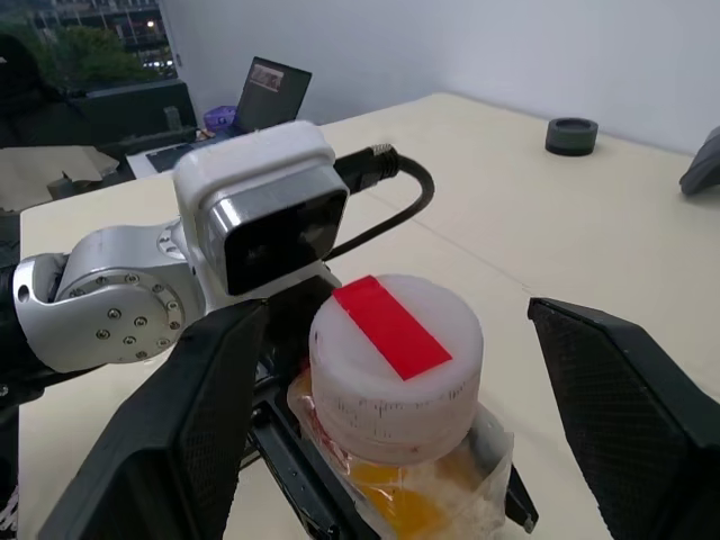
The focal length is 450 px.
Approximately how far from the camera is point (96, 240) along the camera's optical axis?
213 millimetres

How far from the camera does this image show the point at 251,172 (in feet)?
0.415

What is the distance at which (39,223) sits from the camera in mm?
577

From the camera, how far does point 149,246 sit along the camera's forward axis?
21.0cm

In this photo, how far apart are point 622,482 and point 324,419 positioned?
0.064 m

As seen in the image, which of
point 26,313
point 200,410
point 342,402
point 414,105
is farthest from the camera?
point 414,105

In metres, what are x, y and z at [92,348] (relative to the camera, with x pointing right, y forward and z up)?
(-0.123, 0.207, -0.036)

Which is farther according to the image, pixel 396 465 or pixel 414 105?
pixel 414 105

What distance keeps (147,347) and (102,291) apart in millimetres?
38

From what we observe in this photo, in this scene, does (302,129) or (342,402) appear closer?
(342,402)

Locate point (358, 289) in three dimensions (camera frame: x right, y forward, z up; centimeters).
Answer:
(0.1, 11.3, -0.5)

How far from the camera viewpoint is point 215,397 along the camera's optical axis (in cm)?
6.9

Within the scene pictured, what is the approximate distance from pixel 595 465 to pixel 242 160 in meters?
0.112

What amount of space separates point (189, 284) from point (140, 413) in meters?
0.154

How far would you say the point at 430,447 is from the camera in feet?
0.335

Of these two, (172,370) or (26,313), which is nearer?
(172,370)

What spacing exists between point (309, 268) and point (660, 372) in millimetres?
116

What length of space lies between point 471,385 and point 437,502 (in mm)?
35

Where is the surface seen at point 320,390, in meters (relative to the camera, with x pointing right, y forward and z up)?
(-0.008, 0.106, -0.029)

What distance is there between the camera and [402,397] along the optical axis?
3.64 inches

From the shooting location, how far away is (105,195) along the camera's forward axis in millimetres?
644

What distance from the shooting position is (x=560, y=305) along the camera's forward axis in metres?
0.093

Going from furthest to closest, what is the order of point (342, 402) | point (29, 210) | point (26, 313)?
point (29, 210)
point (26, 313)
point (342, 402)
